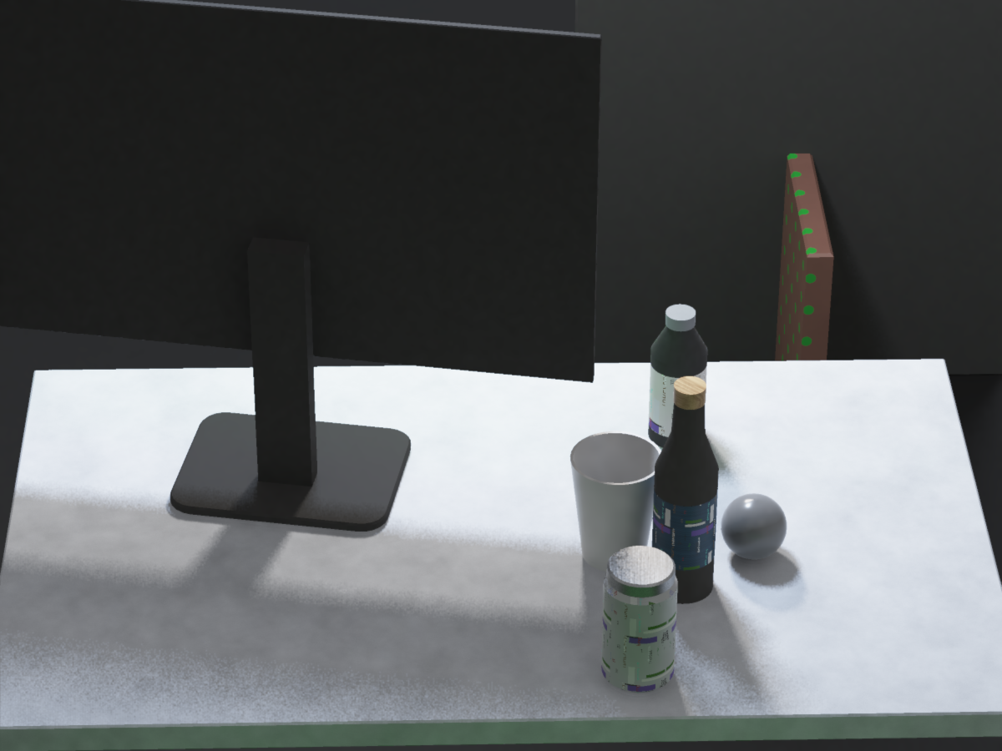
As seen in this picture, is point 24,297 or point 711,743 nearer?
point 24,297

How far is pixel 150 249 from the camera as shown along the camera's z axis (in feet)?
10.32

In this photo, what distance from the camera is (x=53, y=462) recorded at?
3.29 metres

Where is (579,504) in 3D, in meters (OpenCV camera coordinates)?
(0.075, 0.123, 3.112)

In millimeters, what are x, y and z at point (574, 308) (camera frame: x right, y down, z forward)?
(70, -64, 3102)

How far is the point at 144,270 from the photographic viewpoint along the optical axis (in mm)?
3161

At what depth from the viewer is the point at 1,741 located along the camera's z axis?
2.96 meters

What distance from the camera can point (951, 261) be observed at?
4.73 metres

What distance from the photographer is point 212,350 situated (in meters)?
4.90

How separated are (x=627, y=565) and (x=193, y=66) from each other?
0.61m

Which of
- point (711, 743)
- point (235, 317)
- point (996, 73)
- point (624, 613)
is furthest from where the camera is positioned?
point (996, 73)

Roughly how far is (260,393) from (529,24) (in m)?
2.67

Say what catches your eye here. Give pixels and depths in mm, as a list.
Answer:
- monitor (300, 214): 3096 mm
- jar (639, 619): 2934 mm

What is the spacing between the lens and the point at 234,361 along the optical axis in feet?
15.98

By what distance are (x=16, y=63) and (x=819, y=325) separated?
5.503 ft

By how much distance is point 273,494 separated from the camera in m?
3.23

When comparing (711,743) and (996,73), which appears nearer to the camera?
(711,743)

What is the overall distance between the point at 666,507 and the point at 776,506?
0.14 meters
